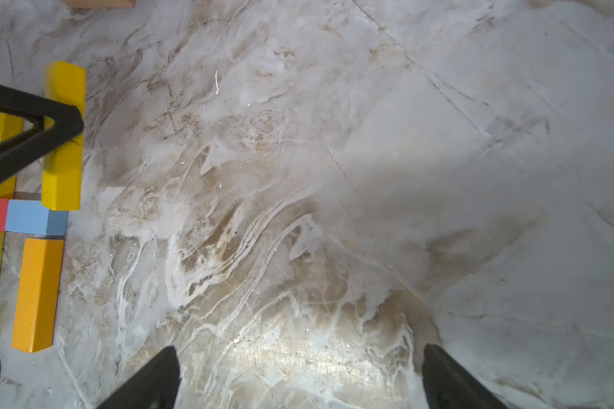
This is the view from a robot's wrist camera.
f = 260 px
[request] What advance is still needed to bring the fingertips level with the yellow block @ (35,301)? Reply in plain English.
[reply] Along the gripper's pointing direction, the yellow block @ (35,301) lies ahead of the fingertips by 10.2 cm.
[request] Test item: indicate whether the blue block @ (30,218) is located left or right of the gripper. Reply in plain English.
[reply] Measured against the claw, the blue block @ (30,218) lies left.
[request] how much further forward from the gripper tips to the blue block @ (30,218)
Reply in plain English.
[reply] The axial distance from the jaws to the blue block @ (30,218) is 14.1 cm.
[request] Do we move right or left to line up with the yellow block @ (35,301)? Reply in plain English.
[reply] With the gripper as reference, the yellow block @ (35,301) sits to the left.
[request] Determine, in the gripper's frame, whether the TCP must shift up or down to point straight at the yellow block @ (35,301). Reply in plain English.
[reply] In the gripper frame, the vertical direction toward the yellow block @ (35,301) is down.
